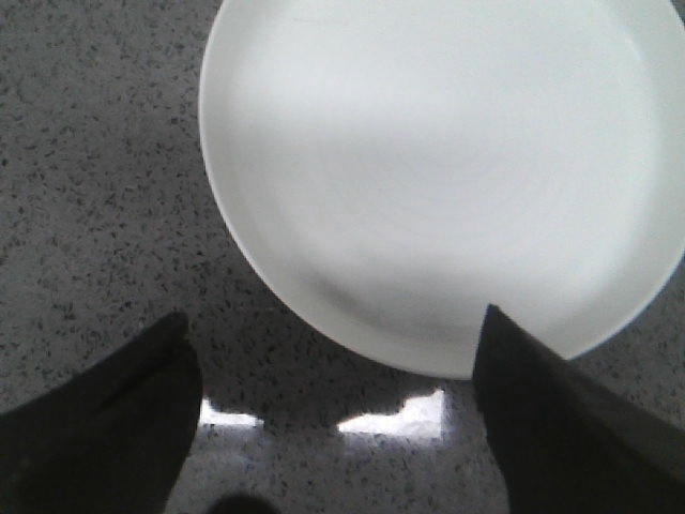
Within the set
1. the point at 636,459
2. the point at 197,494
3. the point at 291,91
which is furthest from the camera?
the point at 291,91

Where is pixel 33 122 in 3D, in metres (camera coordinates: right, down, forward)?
(-0.118, -0.042, 0.203)

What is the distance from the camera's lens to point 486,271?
0.661 feet

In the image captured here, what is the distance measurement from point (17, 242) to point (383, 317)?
0.138m

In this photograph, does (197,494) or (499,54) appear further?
(499,54)

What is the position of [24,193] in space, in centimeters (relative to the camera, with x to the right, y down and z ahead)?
(-12.0, -1.5, 19.8)

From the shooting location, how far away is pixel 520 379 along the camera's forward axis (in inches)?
3.66

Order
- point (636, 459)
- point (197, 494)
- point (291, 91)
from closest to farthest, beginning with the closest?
point (636, 459) → point (197, 494) → point (291, 91)

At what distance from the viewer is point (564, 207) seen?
207 mm

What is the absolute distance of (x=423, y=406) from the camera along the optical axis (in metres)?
0.194

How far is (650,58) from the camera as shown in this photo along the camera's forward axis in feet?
0.715

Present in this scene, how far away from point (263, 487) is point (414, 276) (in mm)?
93

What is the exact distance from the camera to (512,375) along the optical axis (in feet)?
0.315

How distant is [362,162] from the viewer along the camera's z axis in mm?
206

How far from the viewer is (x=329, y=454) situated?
190mm

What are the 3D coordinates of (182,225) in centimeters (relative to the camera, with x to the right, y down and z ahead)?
(-6.1, -0.3, 20.0)

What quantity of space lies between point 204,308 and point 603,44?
19.2 centimetres

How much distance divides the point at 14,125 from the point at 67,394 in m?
0.164

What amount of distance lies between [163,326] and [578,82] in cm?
19.0

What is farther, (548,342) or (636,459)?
(548,342)

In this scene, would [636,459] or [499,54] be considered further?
[499,54]

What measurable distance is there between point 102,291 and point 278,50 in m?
0.115

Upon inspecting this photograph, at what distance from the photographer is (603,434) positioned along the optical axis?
71 mm
